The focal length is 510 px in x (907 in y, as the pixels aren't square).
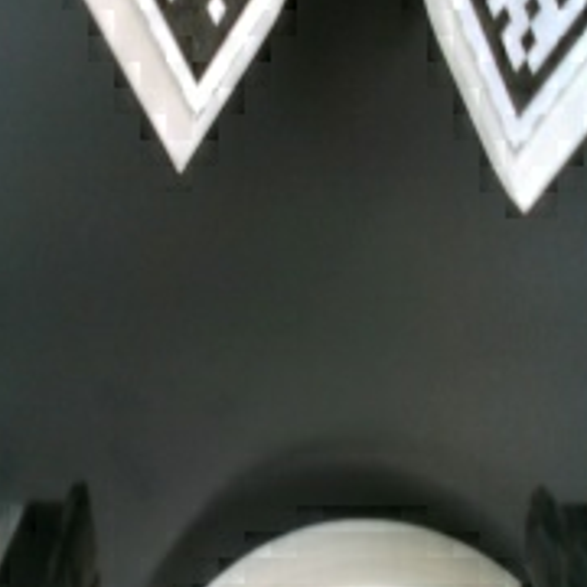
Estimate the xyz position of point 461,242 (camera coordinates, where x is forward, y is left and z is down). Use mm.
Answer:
(149, -48, -8)

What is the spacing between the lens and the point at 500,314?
0.154 metres

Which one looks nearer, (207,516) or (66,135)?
(66,135)

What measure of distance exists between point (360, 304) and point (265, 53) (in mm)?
49

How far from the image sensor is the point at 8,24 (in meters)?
0.134

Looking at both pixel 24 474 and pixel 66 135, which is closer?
pixel 66 135

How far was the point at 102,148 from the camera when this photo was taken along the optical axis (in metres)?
0.141

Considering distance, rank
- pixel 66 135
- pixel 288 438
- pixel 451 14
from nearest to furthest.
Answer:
pixel 451 14 < pixel 66 135 < pixel 288 438

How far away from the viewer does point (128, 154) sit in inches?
5.59

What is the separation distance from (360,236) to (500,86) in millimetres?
54

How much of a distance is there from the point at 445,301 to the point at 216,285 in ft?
0.219

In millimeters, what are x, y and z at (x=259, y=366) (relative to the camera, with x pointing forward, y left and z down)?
(156, 10, 13)

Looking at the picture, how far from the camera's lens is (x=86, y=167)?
0.143 meters

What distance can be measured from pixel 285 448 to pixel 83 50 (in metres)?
0.088

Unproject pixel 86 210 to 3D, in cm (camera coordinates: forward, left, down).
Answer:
(14.5, 5.9, -1.3)

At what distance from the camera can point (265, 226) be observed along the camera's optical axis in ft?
0.482

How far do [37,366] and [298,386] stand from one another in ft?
0.260

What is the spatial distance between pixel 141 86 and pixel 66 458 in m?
0.092

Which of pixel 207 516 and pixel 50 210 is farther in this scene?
pixel 207 516

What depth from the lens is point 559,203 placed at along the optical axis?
14.7 centimetres

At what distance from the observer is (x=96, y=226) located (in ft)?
0.479

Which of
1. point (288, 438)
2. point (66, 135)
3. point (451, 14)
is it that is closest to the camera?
point (451, 14)

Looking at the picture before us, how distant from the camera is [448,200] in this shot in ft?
0.480
